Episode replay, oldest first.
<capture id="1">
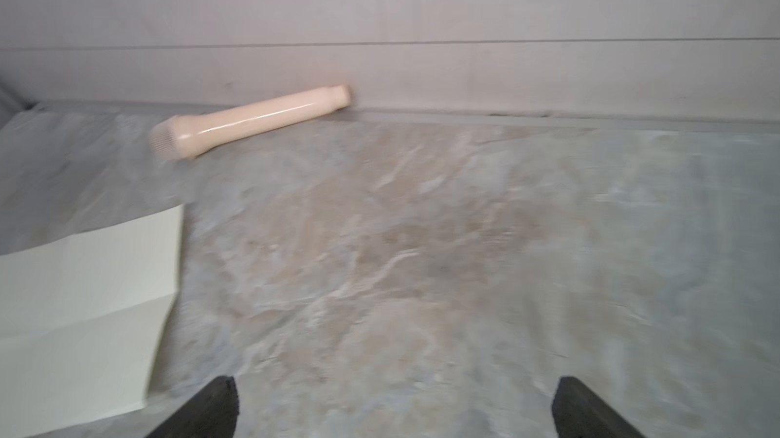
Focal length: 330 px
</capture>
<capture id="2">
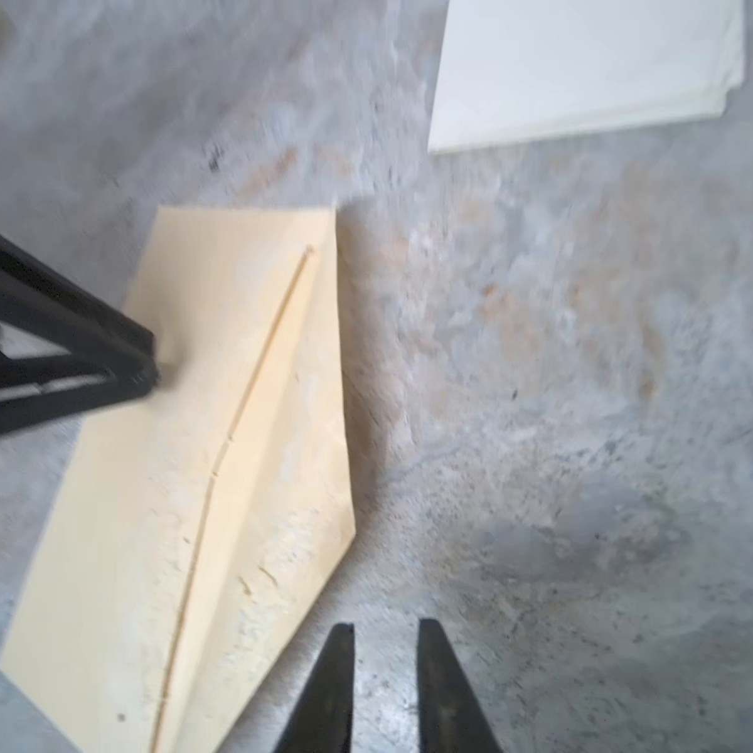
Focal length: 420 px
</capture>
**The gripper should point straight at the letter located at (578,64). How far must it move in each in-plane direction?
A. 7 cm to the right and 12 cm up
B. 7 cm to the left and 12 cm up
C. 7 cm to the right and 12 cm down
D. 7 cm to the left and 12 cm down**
A.

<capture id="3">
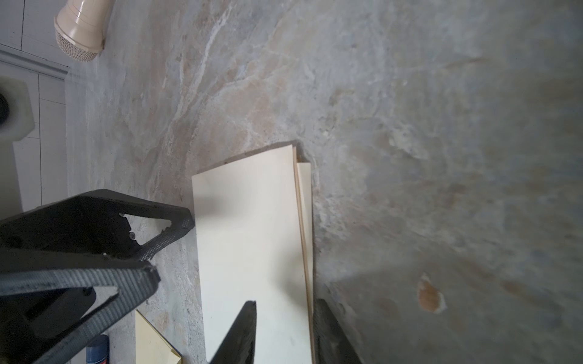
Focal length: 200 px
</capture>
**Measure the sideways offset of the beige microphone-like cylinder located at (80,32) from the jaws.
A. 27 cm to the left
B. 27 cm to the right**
A.

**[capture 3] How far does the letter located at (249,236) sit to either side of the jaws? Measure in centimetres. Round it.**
2 cm to the left

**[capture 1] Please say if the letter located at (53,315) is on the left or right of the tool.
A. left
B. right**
A.

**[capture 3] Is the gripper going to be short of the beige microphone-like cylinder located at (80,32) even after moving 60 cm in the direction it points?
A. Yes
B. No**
B.

